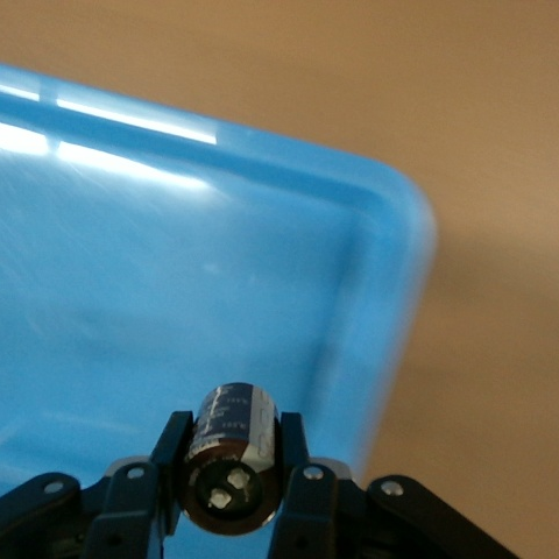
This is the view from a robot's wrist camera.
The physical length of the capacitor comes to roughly 4.9 centimetres.
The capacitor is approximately 2.6 centimetres in width.
